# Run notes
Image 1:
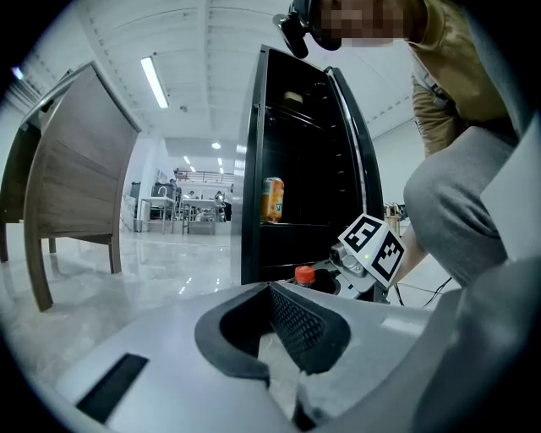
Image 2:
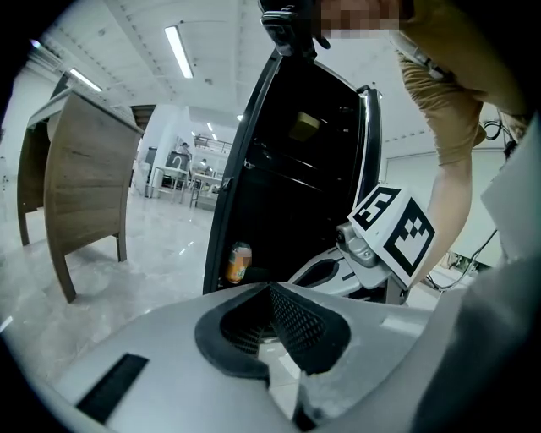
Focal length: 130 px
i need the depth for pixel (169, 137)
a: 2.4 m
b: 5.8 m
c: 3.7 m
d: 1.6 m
a: 2.4 m
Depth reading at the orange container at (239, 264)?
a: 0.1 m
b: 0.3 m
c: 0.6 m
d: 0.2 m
b: 0.3 m
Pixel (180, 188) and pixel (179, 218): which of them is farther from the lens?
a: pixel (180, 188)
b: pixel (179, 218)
a: pixel (180, 188)
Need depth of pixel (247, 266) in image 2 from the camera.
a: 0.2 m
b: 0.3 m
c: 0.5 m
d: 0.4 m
d: 0.4 m
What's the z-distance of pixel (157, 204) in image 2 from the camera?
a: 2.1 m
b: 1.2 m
a: 2.1 m
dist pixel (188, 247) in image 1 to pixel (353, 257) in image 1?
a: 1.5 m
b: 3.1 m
a: 1.5 m
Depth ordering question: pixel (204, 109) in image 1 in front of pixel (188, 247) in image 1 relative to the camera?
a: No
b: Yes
a: No
